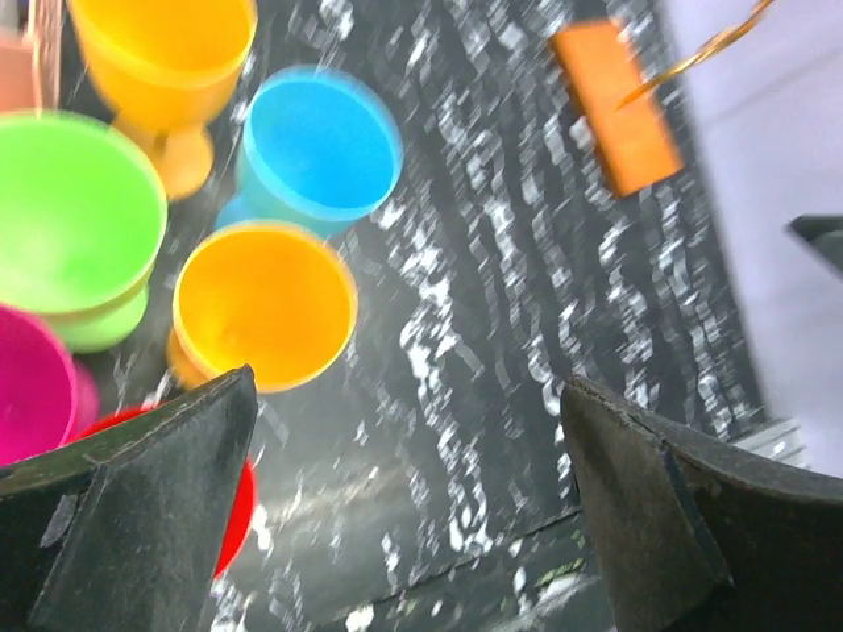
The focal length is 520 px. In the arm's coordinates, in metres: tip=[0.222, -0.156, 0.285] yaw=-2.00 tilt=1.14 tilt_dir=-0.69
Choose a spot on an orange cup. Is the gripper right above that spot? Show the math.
Orange cup: at (265, 299)
Spot straight below the gripper: (233, 407)
Gap right in the picture ≈ -0.003 m
Gap up in the picture ≈ 0.061 m
Picture right, in the arm's axes = (cos(yaw), sin(yaw)) = (cos(-2.00), sin(-2.00)) = (-0.416, -0.909)
Picture up, in the arm's axes = (-sin(yaw), cos(yaw)) = (0.909, -0.416)
Move = gap right × picture right + gap up × picture up = -0.003 × (-0.416, -0.909) + 0.061 × (0.909, -0.416) = (0.057, -0.023) m
New position = tip + move = (0.222, -0.156) + (0.057, -0.023) = (0.279, -0.179) m
Length of the move = √(0.057² + (-0.023)²) = 0.061 m
Lined up (within 0.02 m)? 0.061 ≥ 0.02, so no
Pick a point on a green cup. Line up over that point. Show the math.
Green cup: at (83, 200)
Spot straight below the gripper: (233, 407)
Gap right in the picture ≈ -0.098 m
Gap up in the picture ≈ 0.089 m
Picture right, in the arm's axes = (cos(yaw), sin(yaw)) = (cos(-2.00), sin(-2.00)) = (-0.416, -0.909)
Picture up, in the arm's axes = (-sin(yaw), cos(yaw)) = (0.909, -0.416)
Move = gap right × picture right + gap up × picture up = -0.098 × (-0.416, -0.909) + 0.089 × (0.909, -0.416) = (0.122, 0.052) m
New position = tip + move = (0.222, -0.156) + (0.122, 0.052) = (0.344, -0.104) m
Length of the move = √(0.122² + 0.052²) = 0.133 m
Lined up before moving (within 0.02 m)? 0.133 ≥ 0.02, so no
